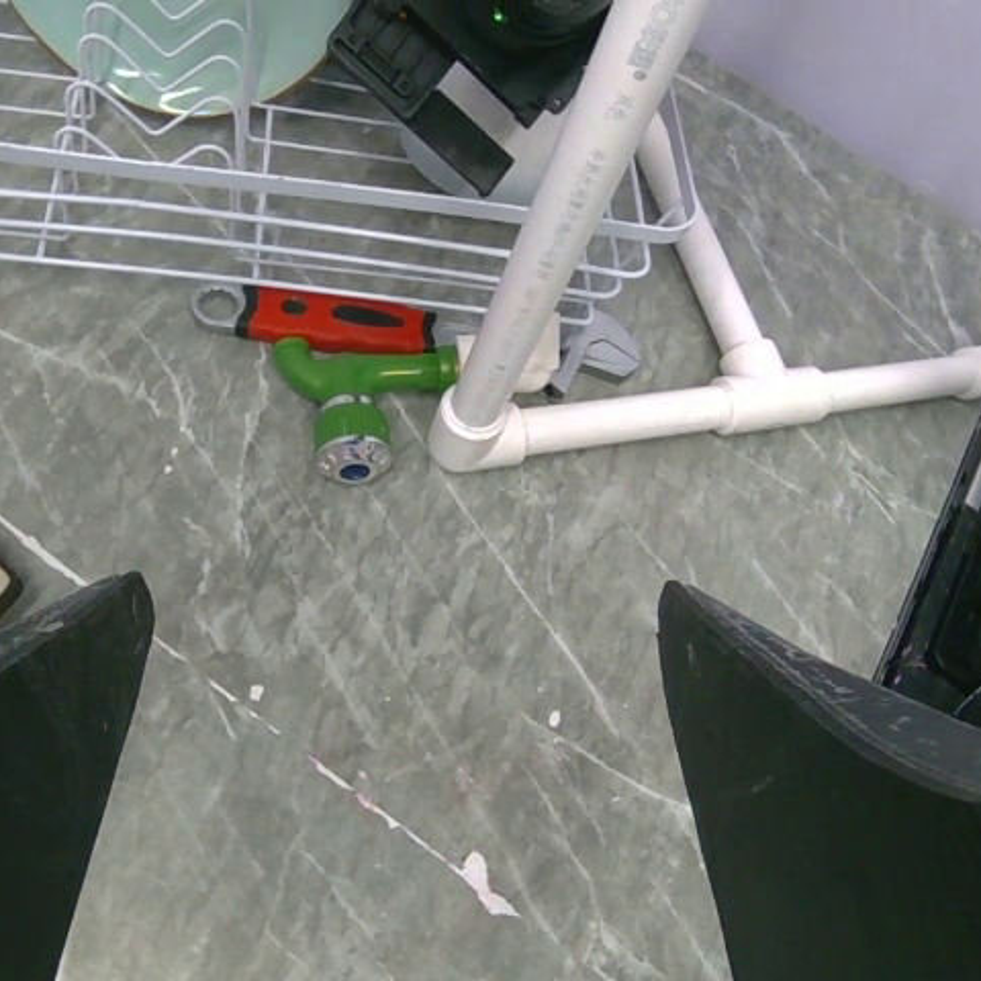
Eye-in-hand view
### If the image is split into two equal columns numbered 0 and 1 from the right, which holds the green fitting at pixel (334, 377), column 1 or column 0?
column 1

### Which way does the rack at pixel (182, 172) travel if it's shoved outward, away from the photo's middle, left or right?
left

